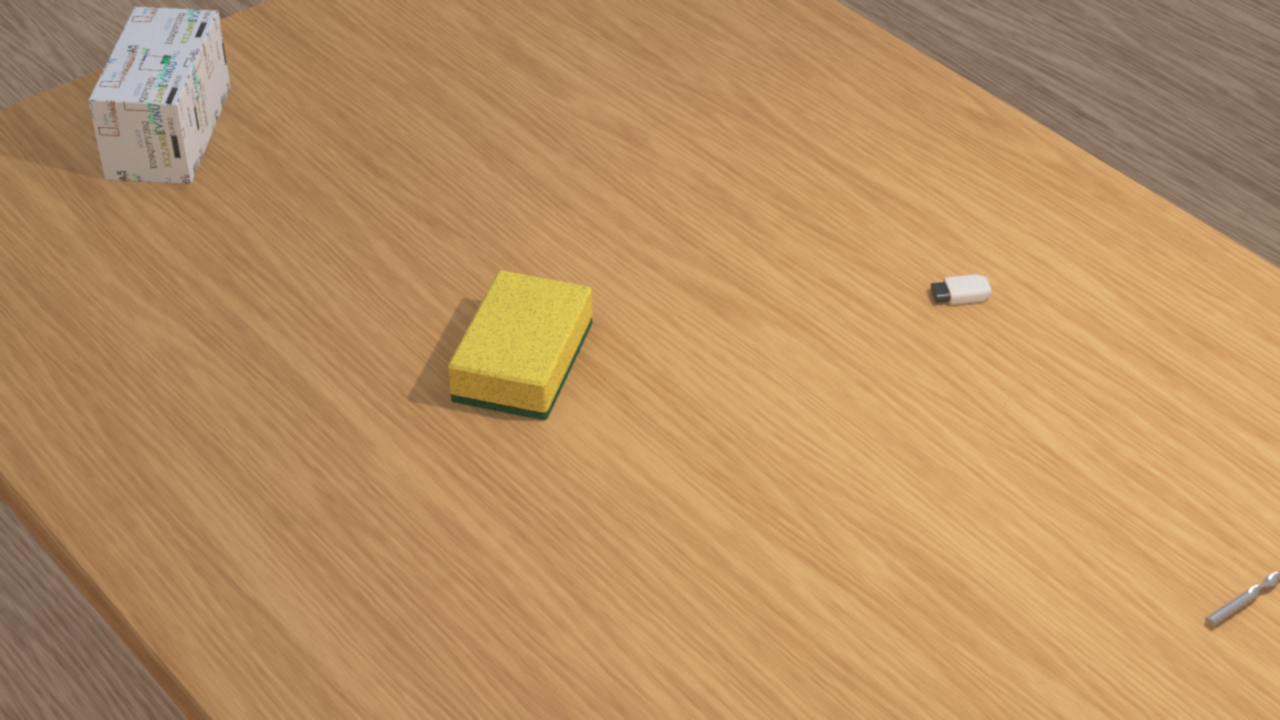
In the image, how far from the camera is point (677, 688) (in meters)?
1.21

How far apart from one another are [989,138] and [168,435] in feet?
2.12

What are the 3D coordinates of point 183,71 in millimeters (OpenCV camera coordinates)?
(-331, -209, 1549)

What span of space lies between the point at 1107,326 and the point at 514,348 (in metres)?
0.40

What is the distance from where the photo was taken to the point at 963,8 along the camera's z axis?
2.97 m

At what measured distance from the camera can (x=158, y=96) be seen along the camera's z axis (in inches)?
60.06

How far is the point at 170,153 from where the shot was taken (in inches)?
60.95

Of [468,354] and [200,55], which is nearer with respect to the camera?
[468,354]

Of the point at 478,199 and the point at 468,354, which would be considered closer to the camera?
the point at 468,354

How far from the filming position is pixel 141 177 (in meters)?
1.57

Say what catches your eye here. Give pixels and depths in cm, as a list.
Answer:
- plug (961, 289): 145.6 cm

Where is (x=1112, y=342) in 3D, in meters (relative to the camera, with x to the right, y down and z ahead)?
(0.316, -0.012, 1.432)

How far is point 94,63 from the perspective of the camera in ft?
9.46

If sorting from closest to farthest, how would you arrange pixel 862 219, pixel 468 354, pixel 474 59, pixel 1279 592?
pixel 1279 592 < pixel 468 354 < pixel 862 219 < pixel 474 59

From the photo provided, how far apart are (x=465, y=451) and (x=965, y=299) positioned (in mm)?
361

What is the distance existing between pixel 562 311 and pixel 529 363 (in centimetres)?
5.5

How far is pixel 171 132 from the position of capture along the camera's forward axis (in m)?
1.53

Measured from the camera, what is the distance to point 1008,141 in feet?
5.25
